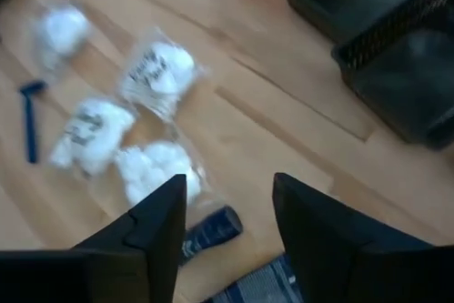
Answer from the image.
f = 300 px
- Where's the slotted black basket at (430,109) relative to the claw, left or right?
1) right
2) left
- 1
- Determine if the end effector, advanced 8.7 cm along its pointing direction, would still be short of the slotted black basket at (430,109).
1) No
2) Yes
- 2
